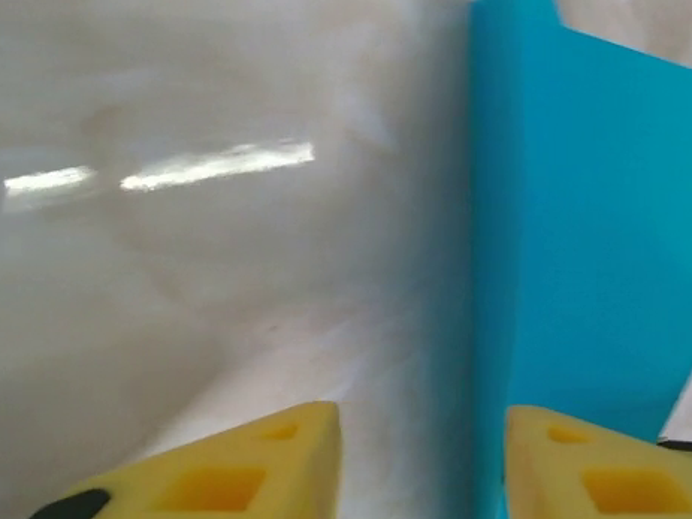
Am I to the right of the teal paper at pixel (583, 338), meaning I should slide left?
no

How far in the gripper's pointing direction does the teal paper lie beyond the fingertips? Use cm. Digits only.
3.4

